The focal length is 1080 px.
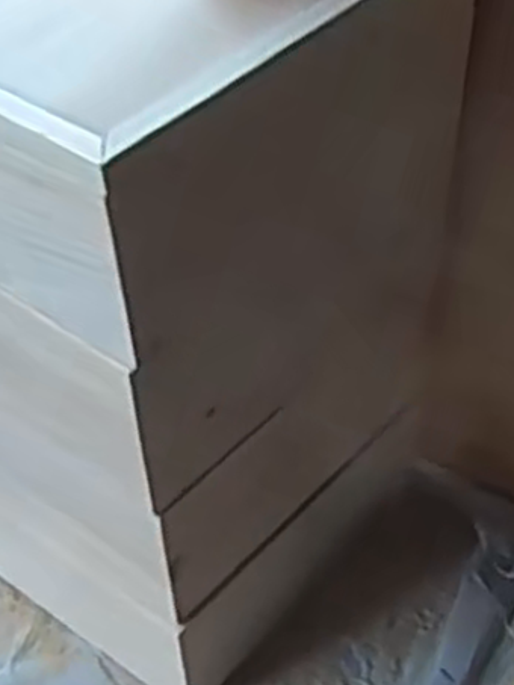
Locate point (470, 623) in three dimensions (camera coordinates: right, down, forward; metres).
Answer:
(0.205, 0.268, 0.999)

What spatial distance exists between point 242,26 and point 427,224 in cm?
28.4

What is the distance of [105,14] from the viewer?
68.2cm

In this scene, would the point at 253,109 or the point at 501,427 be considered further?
the point at 501,427

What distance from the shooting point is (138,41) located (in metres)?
0.66

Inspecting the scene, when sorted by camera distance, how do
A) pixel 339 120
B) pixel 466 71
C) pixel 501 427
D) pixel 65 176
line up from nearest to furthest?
pixel 65 176 < pixel 339 120 < pixel 466 71 < pixel 501 427

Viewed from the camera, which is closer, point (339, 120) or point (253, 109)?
point (253, 109)

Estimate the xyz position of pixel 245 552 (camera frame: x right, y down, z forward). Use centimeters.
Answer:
(-1.0, 17.8, 90.2)

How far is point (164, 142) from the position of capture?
60.6 centimetres

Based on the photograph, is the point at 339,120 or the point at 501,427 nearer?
the point at 339,120

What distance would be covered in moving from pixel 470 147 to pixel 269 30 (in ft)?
0.83

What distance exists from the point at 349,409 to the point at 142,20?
1.295 feet

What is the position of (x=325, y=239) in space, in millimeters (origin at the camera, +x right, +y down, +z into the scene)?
(49, -70, 784)

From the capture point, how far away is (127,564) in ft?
2.84

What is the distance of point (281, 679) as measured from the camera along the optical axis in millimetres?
970

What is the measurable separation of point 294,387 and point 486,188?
0.738 ft

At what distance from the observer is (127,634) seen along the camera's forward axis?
976mm

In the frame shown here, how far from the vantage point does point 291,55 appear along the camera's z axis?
2.157ft

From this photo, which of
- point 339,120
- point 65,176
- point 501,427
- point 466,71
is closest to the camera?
point 65,176

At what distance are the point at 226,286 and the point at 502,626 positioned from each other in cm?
48.7

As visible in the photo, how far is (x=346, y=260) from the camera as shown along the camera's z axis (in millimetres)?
820

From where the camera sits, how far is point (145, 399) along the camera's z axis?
2.279 feet

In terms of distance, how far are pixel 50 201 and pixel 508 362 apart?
0.52 m
